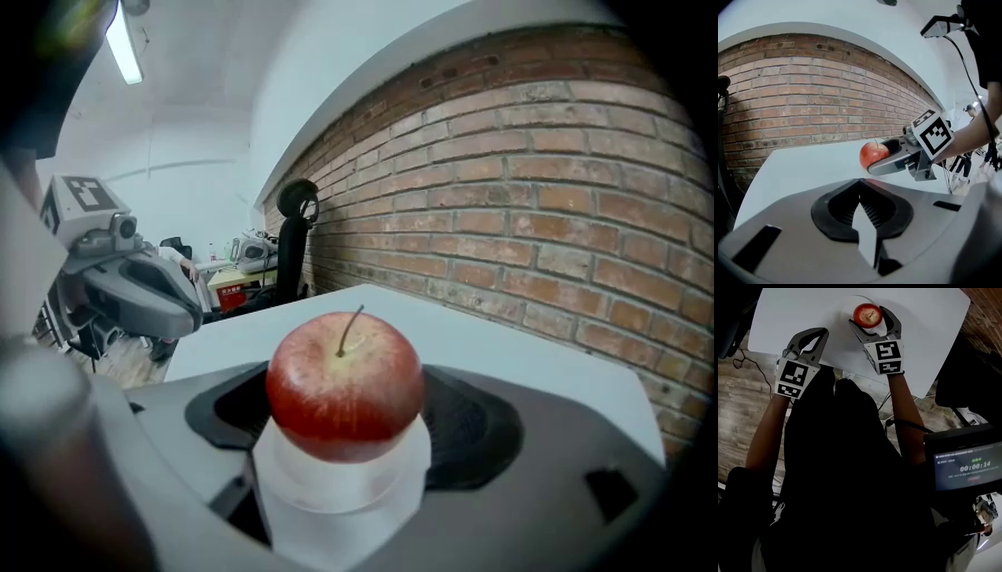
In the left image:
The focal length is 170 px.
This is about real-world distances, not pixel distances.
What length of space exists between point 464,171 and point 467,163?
0.019 meters

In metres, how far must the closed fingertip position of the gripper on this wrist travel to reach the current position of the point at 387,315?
0.309

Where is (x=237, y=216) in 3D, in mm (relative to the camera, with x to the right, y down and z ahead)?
(-1524, -904, 1890)

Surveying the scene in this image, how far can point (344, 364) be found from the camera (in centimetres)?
6.7

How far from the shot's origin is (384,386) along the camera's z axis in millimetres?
61

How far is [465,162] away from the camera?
0.967 ft

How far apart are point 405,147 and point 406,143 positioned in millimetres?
17

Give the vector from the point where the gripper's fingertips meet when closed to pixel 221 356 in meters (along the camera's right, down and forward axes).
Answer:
(-0.233, 0.079, 0.140)

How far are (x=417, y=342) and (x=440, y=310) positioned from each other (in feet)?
0.509

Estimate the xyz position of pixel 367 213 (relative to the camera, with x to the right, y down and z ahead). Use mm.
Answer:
(51, -260, 583)

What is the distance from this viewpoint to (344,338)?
2.96 inches

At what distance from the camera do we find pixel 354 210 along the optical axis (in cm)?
63.5

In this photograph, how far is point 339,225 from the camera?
2.409ft

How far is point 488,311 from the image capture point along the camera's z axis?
0.328 meters

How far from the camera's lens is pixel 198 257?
66.43 inches

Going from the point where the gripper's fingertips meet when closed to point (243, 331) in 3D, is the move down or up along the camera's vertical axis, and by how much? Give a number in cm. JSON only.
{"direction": "down", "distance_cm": 5.0}

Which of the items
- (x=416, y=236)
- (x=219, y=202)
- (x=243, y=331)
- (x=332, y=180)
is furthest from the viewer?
(x=219, y=202)

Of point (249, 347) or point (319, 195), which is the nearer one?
point (249, 347)

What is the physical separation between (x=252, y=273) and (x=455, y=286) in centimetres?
108.8

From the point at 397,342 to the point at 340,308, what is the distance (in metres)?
0.367

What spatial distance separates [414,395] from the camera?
0.065m

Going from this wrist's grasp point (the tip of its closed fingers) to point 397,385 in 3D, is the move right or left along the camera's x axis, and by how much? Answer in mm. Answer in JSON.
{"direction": "right", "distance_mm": 25}

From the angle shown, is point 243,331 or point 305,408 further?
point 243,331

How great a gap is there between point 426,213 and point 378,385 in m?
0.456

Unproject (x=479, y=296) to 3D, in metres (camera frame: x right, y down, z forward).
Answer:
(0.296, 0.029, 0.344)

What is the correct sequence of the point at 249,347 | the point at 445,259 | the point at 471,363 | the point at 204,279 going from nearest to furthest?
the point at 471,363 → the point at 249,347 → the point at 445,259 → the point at 204,279

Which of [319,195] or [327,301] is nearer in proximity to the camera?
[327,301]
